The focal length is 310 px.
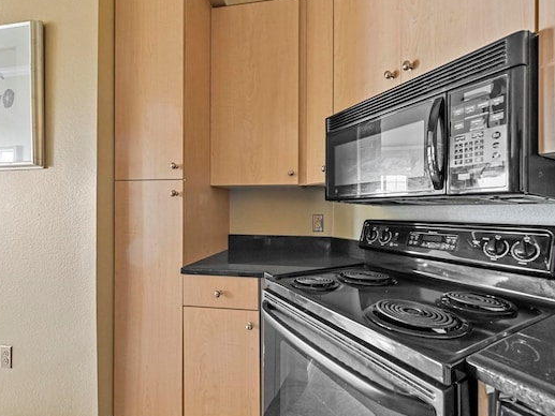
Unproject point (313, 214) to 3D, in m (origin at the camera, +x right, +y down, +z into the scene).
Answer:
(0.23, 0.04, 1.95)

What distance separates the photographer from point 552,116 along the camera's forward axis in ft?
2.37

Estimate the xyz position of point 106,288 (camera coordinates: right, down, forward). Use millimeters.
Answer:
(-819, 388, 1510)

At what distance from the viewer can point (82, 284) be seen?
1489 mm

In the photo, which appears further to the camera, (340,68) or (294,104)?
(294,104)

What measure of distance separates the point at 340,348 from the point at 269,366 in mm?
467

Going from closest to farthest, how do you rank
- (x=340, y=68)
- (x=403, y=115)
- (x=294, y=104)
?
(x=403, y=115) < (x=340, y=68) < (x=294, y=104)

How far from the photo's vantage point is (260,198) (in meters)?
2.02

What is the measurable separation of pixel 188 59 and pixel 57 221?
1.01 meters

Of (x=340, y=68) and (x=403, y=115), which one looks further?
(x=340, y=68)

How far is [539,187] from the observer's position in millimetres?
782

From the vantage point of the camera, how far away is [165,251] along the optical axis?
58.9 inches

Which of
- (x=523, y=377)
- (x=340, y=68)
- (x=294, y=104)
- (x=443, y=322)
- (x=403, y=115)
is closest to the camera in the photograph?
(x=523, y=377)

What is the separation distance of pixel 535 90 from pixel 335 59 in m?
0.83

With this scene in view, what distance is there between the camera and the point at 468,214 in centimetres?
119

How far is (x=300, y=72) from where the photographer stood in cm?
165

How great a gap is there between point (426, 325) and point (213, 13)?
1.85 metres

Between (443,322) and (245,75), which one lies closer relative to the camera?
(443,322)

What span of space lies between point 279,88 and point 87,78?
933 mm

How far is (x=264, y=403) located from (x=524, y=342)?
920 millimetres

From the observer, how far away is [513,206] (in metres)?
1.06

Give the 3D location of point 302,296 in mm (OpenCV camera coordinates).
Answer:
(79, 282, 1003)

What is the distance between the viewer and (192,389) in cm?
147
